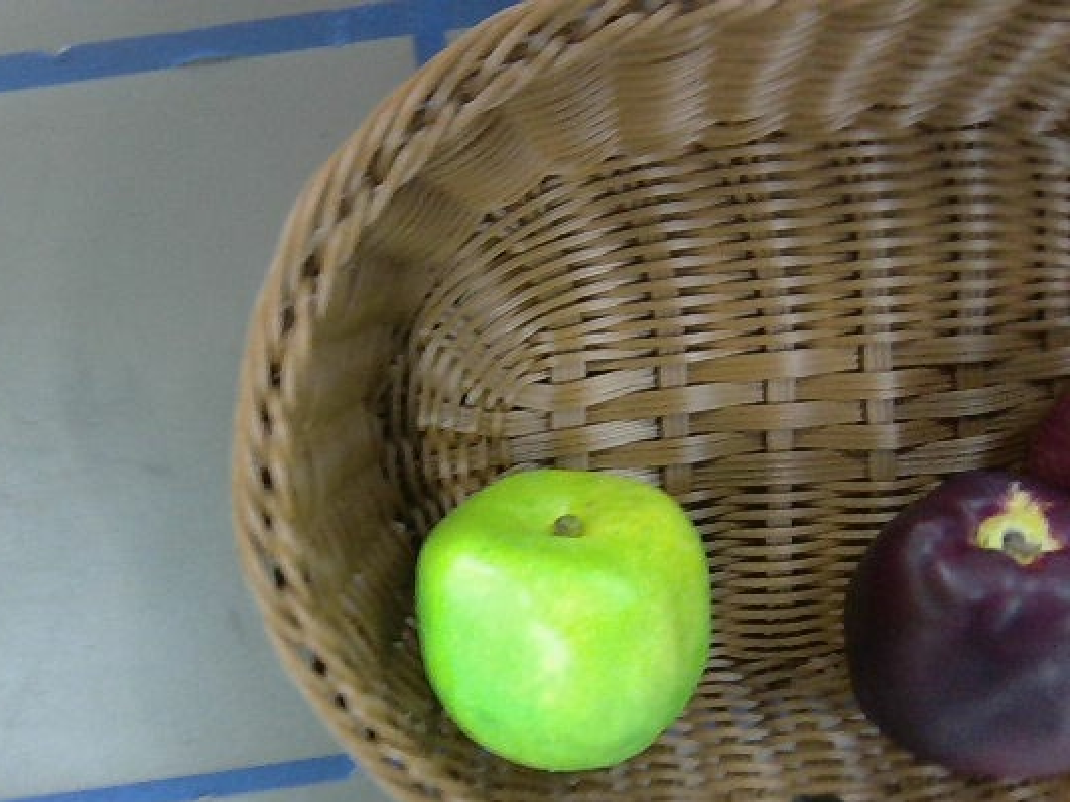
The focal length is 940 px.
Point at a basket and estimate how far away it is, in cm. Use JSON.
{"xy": [748, 305], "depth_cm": 28.5}
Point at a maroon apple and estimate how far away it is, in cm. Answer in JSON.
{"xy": [972, 645], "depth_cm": 24.9}
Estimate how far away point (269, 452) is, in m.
0.23
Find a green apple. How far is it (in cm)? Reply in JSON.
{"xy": [563, 615], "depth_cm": 23.5}
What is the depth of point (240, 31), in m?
0.27
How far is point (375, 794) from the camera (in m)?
0.33
